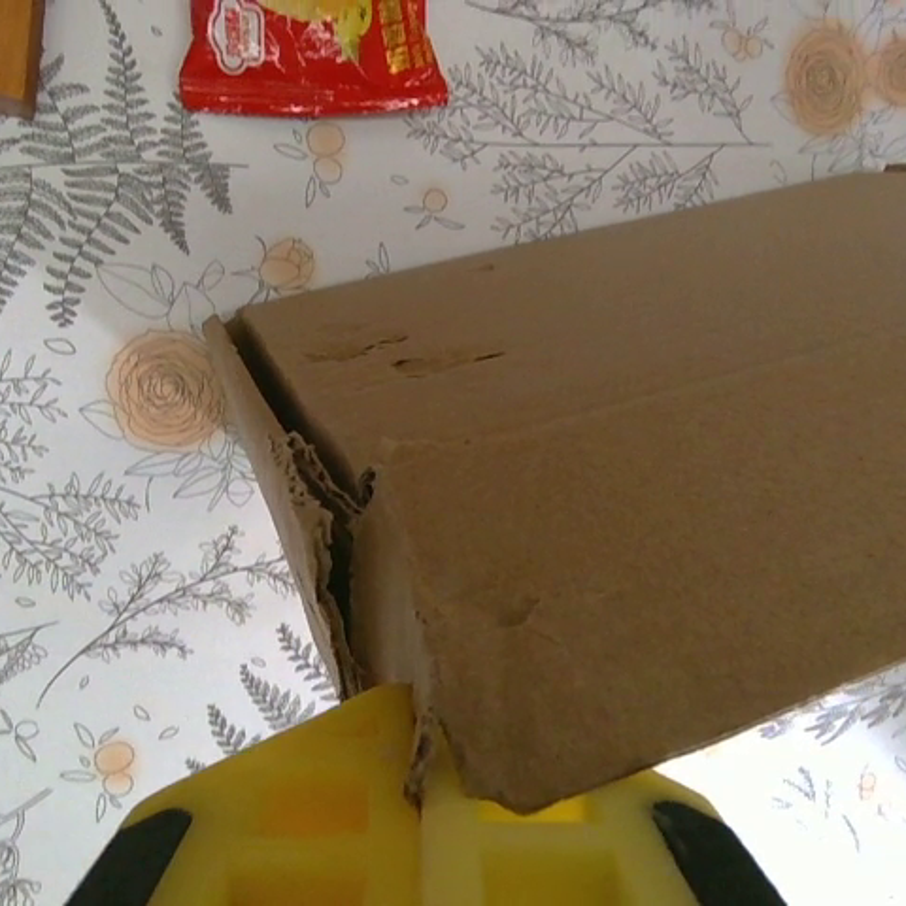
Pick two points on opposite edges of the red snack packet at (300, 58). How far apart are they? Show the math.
Real span ≈ 8.0 cm
Edges: (185, 58), (435, 58)
Span in pixels = 435 - 185 = 250 px
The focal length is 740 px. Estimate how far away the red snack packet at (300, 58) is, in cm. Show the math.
Distance from the camera = focal length * real span / span in pixels = 740 * 8.0 / 250 = 23.7 cm
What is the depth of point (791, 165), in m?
0.303
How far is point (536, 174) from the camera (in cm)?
27.2
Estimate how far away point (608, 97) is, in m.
0.276
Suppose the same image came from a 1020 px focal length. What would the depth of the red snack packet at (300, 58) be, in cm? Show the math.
Distance from the camera = focal length * real span / span in pixels = 1020 * 8.0 / 250 = 32.6 cm
